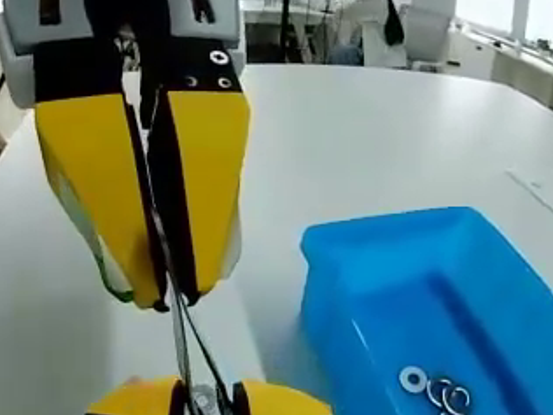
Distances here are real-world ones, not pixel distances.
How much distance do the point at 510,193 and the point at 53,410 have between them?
0.43 m

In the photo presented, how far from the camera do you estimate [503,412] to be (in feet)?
0.48

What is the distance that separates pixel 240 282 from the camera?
0.21 meters

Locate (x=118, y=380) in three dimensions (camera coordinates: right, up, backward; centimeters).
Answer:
(-7.2, -8.3, -14.9)

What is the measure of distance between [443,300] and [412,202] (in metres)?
0.11

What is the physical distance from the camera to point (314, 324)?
0.18 m

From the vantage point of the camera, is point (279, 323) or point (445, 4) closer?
point (279, 323)

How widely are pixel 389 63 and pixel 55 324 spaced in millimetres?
2182

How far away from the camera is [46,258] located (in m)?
0.21

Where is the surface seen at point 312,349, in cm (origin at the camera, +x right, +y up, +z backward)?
(2.0, -7.2, -18.1)

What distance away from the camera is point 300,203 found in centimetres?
28.8

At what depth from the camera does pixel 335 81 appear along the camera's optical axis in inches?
24.22

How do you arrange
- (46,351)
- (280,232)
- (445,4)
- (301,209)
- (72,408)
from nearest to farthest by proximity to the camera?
1. (72,408)
2. (46,351)
3. (280,232)
4. (301,209)
5. (445,4)

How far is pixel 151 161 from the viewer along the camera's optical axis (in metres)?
0.10

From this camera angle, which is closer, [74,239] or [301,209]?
[74,239]

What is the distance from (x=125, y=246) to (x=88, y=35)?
0.06 meters

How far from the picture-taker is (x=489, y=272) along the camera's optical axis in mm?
194
